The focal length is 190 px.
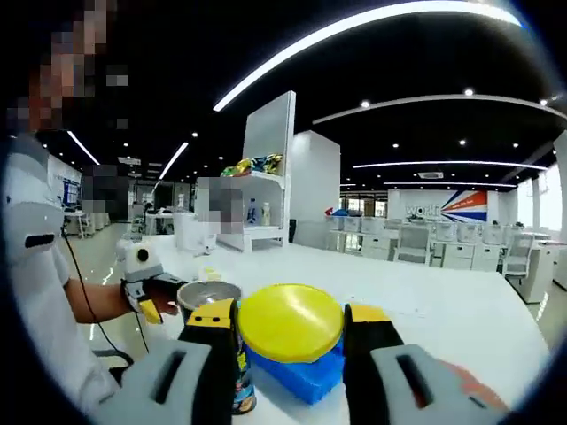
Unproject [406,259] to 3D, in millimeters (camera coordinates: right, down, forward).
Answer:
(1460, 601, 2044)

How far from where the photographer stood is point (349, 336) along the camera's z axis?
0.230 feet

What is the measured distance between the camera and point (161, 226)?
15.015 ft

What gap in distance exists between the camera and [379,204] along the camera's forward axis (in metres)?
5.98

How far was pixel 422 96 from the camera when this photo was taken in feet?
5.79

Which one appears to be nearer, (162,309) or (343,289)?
(162,309)

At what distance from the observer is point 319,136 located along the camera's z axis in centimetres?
336.0

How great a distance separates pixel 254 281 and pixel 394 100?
2884 mm

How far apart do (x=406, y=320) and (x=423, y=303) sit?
13.7 cm

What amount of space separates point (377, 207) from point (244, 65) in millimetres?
5728

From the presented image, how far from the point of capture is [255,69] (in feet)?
5.08

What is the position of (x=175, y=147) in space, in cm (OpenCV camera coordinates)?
(-326.1, -183.7, 420.3)

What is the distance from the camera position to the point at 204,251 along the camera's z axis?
3.315 ft

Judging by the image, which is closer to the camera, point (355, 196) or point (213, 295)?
point (213, 295)

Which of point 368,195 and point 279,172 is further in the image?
point 368,195

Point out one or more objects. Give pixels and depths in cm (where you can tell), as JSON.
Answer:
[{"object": "round yellow lid", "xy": [291, 323], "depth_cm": 8.4}, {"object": "blue box", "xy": [306, 379]}, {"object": "white table", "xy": [434, 315], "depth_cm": 36.7}]

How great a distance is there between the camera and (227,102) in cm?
219.8

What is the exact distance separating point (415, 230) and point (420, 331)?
201.9 centimetres
